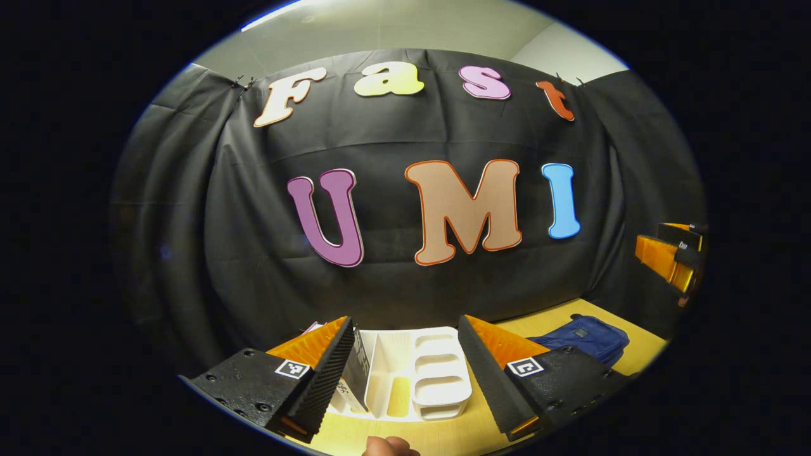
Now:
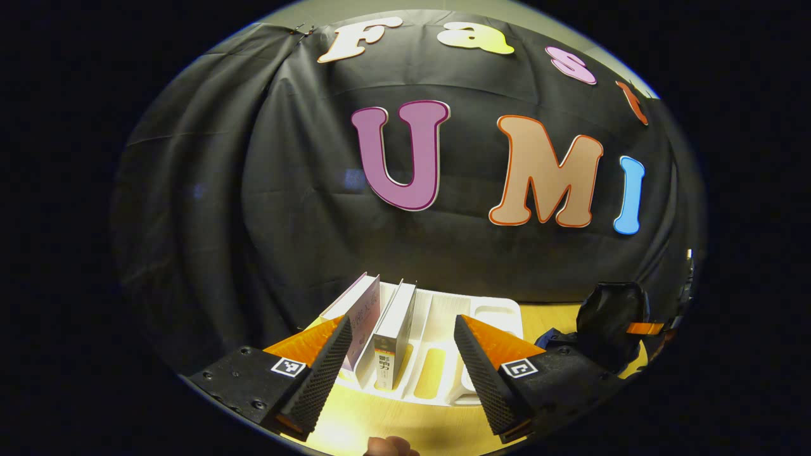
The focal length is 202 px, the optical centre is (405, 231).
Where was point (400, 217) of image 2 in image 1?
[343, 272]
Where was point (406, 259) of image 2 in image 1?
[356, 306]
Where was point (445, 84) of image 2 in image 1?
[359, 143]
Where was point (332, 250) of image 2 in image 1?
[294, 307]
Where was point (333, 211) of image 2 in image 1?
[286, 273]
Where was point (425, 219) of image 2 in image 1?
[363, 271]
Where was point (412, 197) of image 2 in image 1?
[346, 256]
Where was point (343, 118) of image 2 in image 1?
[280, 186]
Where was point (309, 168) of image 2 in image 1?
[259, 235]
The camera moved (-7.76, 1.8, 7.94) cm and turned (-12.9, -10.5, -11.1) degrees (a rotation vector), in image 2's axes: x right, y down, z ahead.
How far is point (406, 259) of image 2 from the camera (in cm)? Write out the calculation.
In image 1: (356, 306)
Lens distortion: too large to triangulate
Estimated depth ≈ 61.2 cm
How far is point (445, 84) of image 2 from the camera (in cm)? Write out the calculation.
In image 1: (359, 143)
Lens distortion: too large to triangulate
Estimated depth ≈ 39.1 cm
